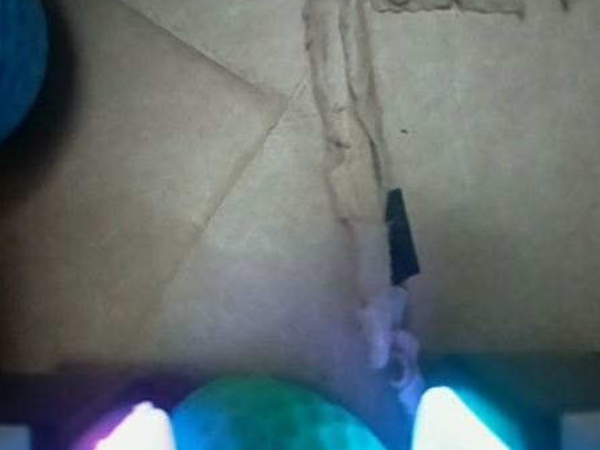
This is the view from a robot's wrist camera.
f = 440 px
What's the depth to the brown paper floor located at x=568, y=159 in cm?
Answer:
Approximately 6.6 cm.
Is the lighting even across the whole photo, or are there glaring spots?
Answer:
Uneven, with glaring bright spots near the bottom
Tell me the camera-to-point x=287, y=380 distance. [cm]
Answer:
Approximately 7.2 cm.
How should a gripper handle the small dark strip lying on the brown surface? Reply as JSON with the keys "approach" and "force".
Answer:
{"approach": "pinch it gently by its long sides from above", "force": "light"}
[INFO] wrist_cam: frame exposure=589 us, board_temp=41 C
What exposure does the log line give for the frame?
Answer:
589 us
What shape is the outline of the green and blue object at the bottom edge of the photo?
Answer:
Rounded, like a dome
